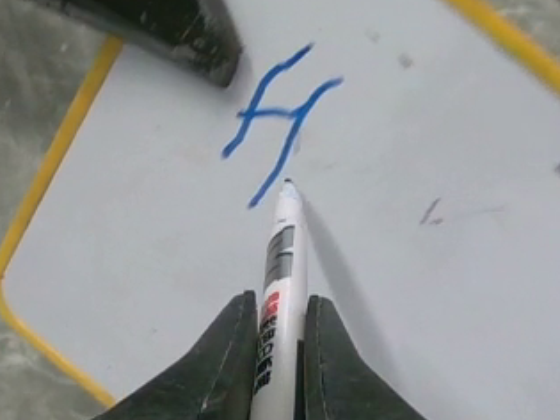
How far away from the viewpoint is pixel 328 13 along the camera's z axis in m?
0.195

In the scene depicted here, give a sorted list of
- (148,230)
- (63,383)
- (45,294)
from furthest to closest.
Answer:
(63,383) > (45,294) > (148,230)

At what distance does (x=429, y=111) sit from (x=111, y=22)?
95 mm

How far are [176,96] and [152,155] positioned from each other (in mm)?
21

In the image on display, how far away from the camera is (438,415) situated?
0.718 feet

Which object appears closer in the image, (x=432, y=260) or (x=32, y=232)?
(x=432, y=260)

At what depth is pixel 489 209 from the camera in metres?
0.196

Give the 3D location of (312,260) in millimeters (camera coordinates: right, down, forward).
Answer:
(10, 16, 216)

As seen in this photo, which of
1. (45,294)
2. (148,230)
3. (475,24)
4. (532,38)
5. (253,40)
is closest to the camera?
(475,24)

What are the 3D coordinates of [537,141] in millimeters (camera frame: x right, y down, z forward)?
(70, -19, 187)

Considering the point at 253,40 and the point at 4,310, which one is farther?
the point at 4,310

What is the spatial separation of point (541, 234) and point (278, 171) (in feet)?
0.259

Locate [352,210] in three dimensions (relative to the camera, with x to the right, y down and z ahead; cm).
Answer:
(2.2, 0.0, 20.9)

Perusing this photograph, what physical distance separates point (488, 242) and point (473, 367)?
0.040 m

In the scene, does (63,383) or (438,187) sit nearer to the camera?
(438,187)

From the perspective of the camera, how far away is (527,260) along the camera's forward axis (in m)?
0.197

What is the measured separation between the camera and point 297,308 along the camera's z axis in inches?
5.73

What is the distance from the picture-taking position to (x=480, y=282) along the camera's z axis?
0.203 metres

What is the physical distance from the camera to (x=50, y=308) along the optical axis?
25.9 centimetres

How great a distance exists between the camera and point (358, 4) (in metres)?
0.192

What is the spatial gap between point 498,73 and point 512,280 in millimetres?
59

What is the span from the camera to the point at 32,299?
0.261m

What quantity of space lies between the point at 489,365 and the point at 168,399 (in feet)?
0.471
